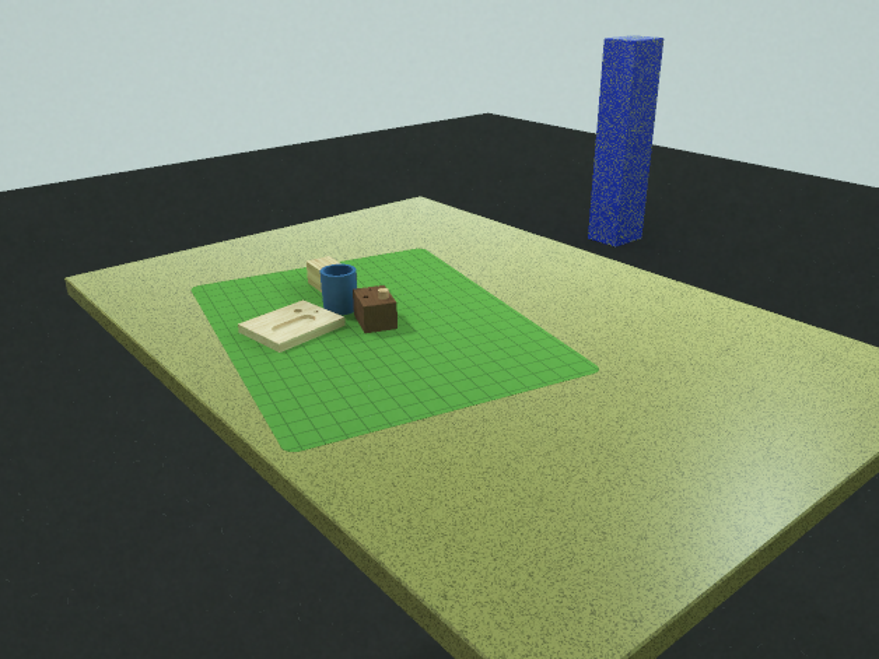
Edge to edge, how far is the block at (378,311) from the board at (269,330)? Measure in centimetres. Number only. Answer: 1.9
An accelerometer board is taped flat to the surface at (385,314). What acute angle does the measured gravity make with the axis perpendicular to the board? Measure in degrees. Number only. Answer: 90
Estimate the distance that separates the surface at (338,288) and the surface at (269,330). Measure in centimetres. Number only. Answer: 11.1
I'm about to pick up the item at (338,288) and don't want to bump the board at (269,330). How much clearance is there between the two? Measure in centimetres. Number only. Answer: 0.9
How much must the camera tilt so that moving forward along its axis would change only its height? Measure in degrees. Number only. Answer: 65
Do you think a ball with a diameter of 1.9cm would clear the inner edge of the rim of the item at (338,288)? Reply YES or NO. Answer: YES
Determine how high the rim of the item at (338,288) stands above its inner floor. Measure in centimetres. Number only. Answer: 5.5
